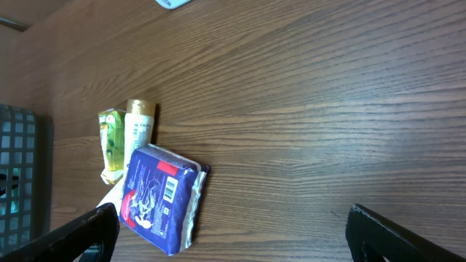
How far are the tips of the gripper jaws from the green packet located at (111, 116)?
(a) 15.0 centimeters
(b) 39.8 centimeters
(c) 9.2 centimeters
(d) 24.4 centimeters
(b)
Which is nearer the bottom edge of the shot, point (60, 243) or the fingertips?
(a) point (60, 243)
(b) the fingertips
(a)
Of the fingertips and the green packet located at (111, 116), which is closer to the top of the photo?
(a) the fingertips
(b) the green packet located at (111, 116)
(b)
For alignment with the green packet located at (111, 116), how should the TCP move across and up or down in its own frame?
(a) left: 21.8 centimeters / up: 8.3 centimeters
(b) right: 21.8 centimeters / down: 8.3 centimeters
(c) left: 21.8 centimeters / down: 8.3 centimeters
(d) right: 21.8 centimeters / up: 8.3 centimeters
(c)
